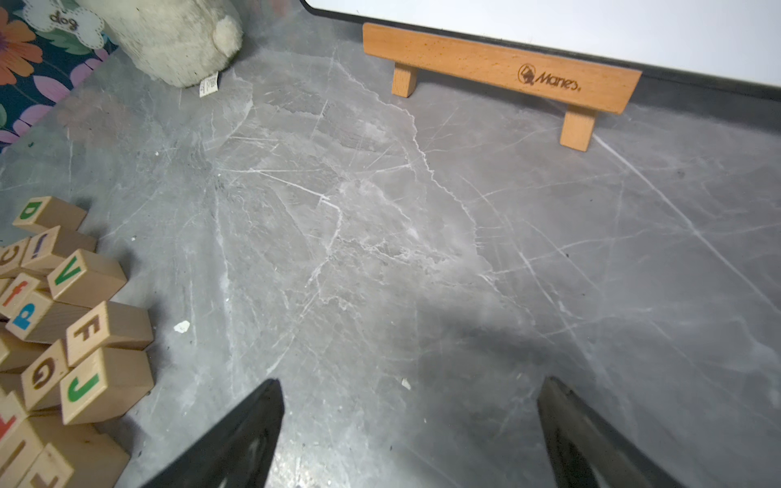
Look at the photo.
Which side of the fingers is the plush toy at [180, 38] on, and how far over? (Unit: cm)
Left by 24.7cm.
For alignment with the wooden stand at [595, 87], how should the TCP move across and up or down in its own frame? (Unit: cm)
Right by 10.6cm, up by 9.0cm.
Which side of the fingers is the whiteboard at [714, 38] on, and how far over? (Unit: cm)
Right by 15.2cm.
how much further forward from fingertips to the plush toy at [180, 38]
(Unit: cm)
Roughly 29.4cm.
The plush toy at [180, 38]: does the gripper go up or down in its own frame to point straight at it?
Up.
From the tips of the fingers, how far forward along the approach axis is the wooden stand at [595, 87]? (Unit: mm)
Roughly 110mm.
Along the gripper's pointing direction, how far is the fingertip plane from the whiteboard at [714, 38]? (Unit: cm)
Roughly 9.9cm.
